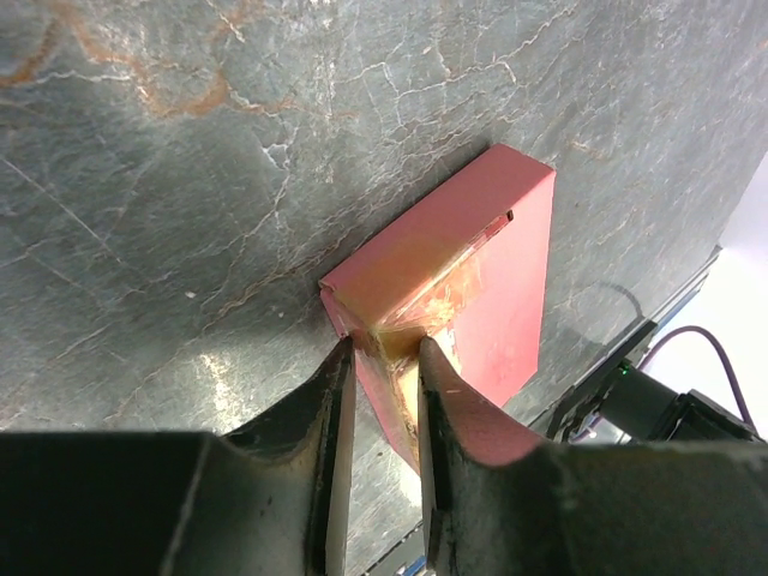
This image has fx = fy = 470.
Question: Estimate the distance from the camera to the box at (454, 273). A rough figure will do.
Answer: 14 centimetres

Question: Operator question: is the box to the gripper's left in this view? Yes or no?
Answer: No

